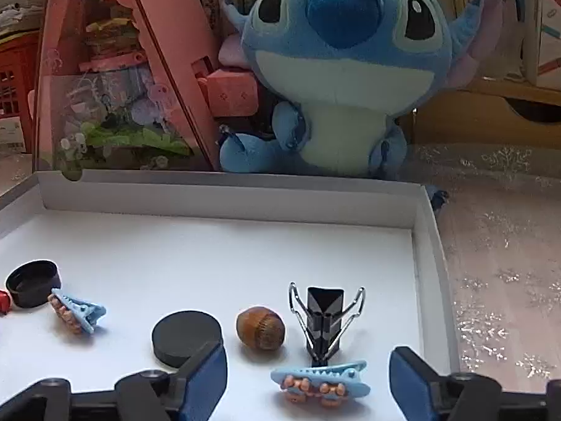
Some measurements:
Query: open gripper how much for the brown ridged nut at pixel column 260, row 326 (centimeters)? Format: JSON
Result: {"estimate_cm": 2.2}
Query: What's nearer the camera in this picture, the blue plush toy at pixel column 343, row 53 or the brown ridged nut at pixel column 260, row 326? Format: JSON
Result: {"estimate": "brown ridged nut"}
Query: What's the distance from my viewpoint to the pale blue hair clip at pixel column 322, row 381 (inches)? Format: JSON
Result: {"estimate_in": 6.8}
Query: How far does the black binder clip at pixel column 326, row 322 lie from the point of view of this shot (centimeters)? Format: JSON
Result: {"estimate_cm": 18.4}
